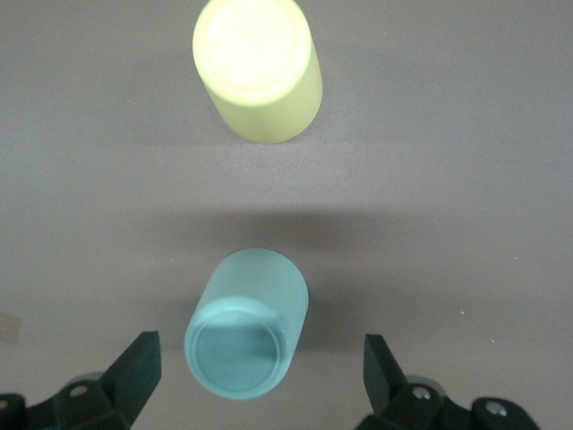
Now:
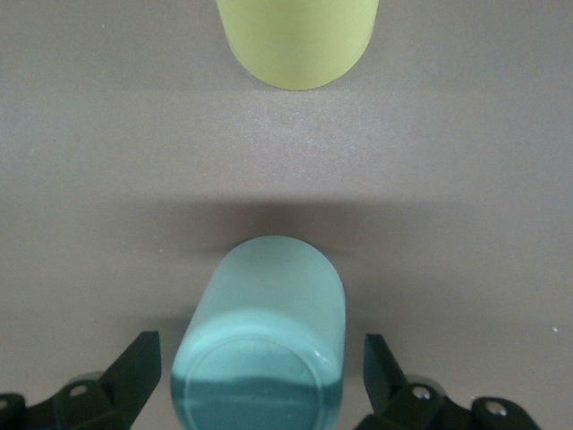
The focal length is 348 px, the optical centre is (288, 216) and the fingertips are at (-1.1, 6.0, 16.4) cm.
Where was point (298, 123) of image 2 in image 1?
[271, 166]
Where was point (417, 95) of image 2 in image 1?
[355, 145]
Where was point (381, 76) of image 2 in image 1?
[329, 133]
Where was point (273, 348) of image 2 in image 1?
[251, 321]
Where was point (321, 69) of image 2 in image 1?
[283, 132]
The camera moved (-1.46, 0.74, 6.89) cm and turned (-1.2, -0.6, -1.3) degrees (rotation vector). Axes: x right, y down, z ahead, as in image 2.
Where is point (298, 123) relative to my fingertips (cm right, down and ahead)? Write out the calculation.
Same point in image 1: (271, 166)
Lens distortion: small
Without the rotation = (271, 166) rotated by (1.2, 0.6, 1.3) degrees = (276, 158)
Disparity in y = 158 - 123 = 35 px
Pixels from centre = 158 - 216 = -58 px
Depth = (focal length * move down - pixels from centre * move ahead) / disparity = (348 * 0.74 - (-58) * 6.89) / 35 = (257.52 - (-399.62)) / 35 = 657.14 / 35 = 18.8 cm
Right of the camera = (x - centre x) * depth / focal length = (298 - 288) * 18.8 / 348 = 0.5 cm
Down from the camera = (y - centre y) * depth / focal length = (123 - 216) * 18.8 / 348 = -5.0 cm
From the fingertips = (right, down, depth) - fingertips = (0.5, -5.0, 18.8) - (-1.1, 6.0, 16.4) = (1.6, -11.0, 2.4) cm
Between the fingers? no
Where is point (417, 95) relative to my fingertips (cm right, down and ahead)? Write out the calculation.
Same point in image 1: (355, 145)
Lens distortion: small
Without the rotation = (355, 145) rotated by (1.2, 0.6, 1.3) degrees = (361, 139)
Disparity in x = 361 - 417 = -56 px
Pixels from centre = 361 - 288 = 73 px
Depth = (focal length * move right - pixels from centre * move ahead) / disparity = (348 * (-1.46) - 73 * 6.89) / (-56) = (-508.08 - 502.97) / (-56) = -1011.05 / (-56) = 18.1 cm
Right of the camera = (x - centre x) * depth / focal length = (417 - 288) * 18.1 / 348 = 6.7 cm
Down from the camera = (y - centre y) * depth / focal length = (95 - 216) * 18.1 / 348 = -6.3 cm
From the fingertips = (right, down, depth) - fingertips = (6.7, -6.3, 18.1) - (-1.1, 6.0, 16.4) = (7.8, -12.3, 1.7) cm
Between the fingers? no
